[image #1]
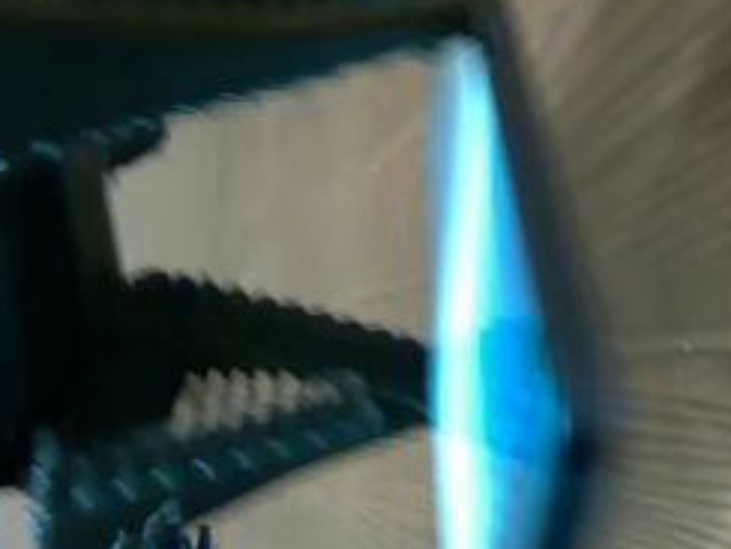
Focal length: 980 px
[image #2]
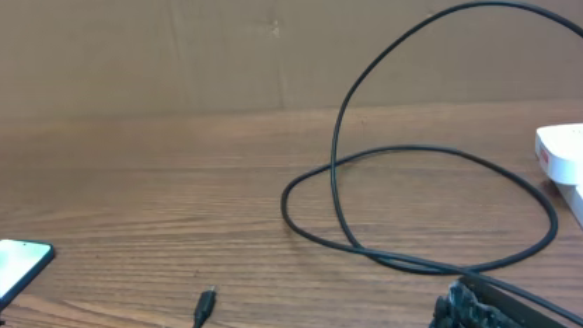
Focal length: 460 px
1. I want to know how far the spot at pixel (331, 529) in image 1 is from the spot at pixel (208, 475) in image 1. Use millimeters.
429
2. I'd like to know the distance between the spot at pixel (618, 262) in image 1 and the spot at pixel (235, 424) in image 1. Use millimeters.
156
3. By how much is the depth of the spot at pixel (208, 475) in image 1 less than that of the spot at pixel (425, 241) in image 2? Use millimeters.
201
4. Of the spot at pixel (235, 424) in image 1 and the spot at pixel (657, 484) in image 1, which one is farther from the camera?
spot at pixel (657, 484) in image 1
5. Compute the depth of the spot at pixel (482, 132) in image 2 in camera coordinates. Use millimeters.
526
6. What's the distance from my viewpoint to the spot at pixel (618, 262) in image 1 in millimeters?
302
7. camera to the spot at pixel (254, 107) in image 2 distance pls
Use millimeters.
664
